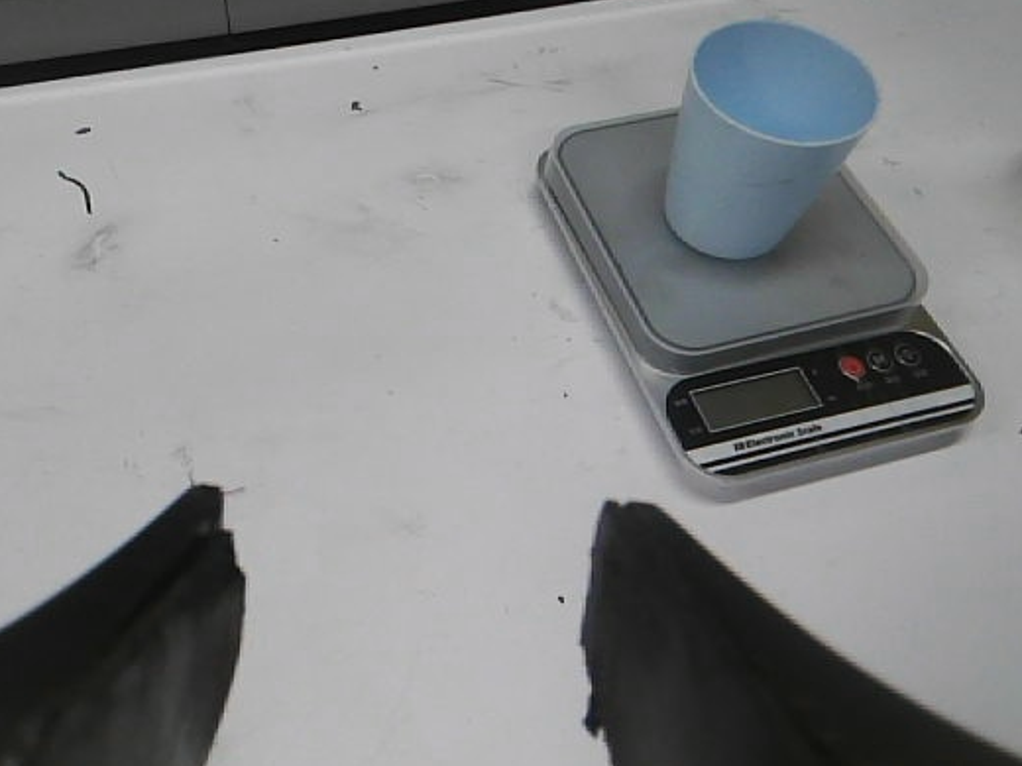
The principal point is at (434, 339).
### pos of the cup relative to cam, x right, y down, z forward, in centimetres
[15.2, -10.4, 42.7]

